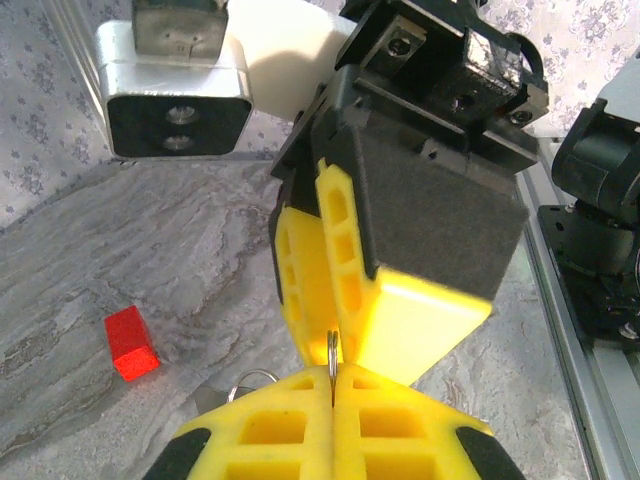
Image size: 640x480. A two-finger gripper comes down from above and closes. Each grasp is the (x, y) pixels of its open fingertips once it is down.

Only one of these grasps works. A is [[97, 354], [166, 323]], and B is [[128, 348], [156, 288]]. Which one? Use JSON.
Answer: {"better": "A", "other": "finger_hits_object"}

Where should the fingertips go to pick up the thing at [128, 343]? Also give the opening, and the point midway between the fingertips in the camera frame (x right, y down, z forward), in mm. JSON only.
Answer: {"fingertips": [[106, 361], [163, 333]], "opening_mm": 52, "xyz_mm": [-174, 98, 358]}

